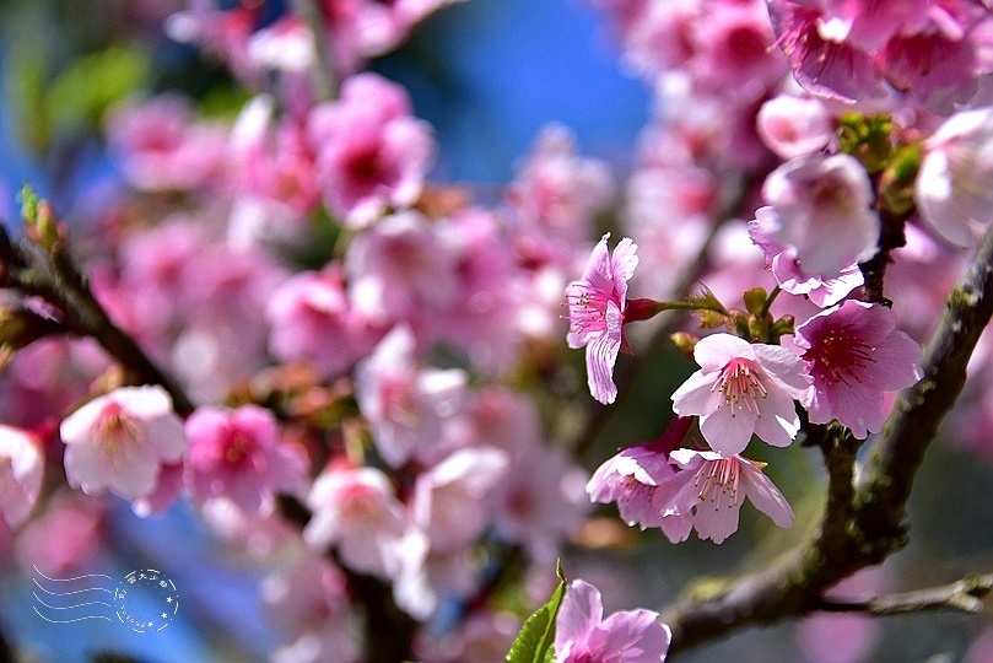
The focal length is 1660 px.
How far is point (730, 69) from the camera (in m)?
0.42
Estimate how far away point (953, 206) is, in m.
0.28
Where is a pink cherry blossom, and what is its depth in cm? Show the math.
Location: (602, 312)
Opposite edges: (593, 397), (609, 233)
Span in pixels = sqrt((609 - 593)^2 + (397 - 233)^2) = 165 px
True span: about 2.9 cm
Distance from the camera = focal length * true span / span in pixels = 1660 * 2.9 / 165 = 29.2 cm
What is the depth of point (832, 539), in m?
0.31
